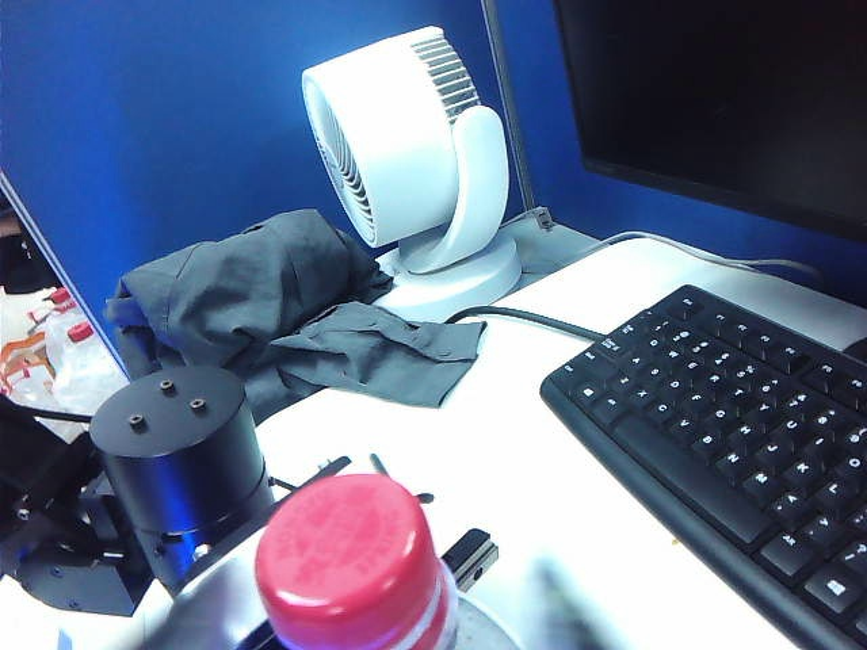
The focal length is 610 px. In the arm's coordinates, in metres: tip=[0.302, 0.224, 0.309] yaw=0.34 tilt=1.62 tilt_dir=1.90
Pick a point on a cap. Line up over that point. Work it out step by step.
Cap: pixel (348, 555)
Spot straight below the gripper: (409, 623)
Gap right in the picture ≈ -0.011 m
Gap up in the picture ≈ 0.009 m
Picture right, in the arm's axes = (cos(yaw), sin(yaw)) = (cos(0.34), sin(0.34)) = (0.943, 0.333)
Picture up, in the arm's axes = (-sin(yaw), cos(yaw)) = (-0.333, 0.943)
Move = gap right * picture right + gap up * picture up = -0.011 * (0.943, 0.333) + 0.009 * (-0.333, 0.943) = (-0.013, 0.005) m
Goal = tip + move = (0.302, 0.224) + (-0.013, 0.005) = (0.289, 0.229) m
Distance to move = sqrt((-0.013)^2 + 0.005^2) = 0.014 m
Lined up to begin with (within 0.02 m)? 0.014 < 0.02, so yes
